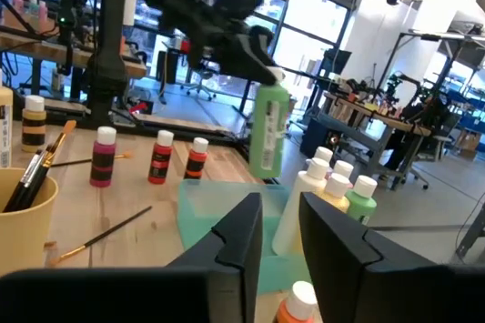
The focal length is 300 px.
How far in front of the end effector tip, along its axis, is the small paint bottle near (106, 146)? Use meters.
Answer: 0.349
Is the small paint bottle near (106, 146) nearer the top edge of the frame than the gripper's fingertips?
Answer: yes
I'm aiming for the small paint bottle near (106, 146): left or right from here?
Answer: left
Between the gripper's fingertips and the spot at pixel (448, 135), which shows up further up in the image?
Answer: the spot at pixel (448, 135)
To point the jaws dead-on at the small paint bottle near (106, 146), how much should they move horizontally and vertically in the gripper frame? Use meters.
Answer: left: 0.255, then down: 0.096
